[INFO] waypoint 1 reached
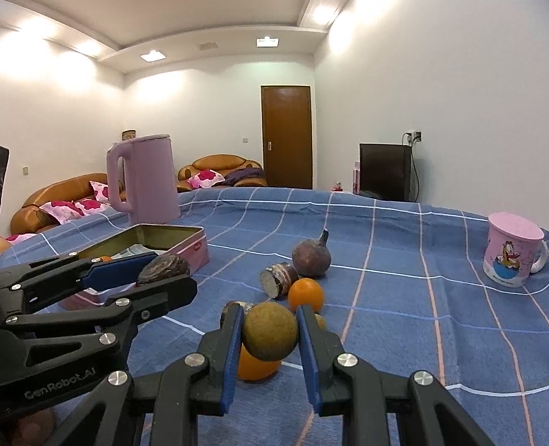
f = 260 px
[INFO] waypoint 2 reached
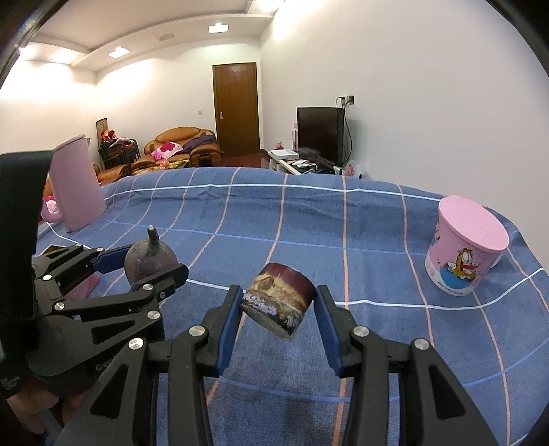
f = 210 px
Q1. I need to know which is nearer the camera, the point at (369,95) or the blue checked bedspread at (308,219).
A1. the blue checked bedspread at (308,219)

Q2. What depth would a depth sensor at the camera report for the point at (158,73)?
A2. 2.690 metres

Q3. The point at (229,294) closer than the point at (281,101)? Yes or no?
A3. yes

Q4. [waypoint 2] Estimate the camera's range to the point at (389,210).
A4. 0.261 metres

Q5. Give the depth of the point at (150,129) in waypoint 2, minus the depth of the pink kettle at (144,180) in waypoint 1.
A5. 2.713 metres

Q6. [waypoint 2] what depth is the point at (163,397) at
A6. 0.106 metres

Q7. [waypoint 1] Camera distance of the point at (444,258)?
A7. 0.342 metres

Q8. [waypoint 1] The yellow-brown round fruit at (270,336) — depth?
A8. 0.097 metres

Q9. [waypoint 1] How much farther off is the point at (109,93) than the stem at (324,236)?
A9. 3.059 metres

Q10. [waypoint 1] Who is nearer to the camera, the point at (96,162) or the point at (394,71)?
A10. the point at (394,71)

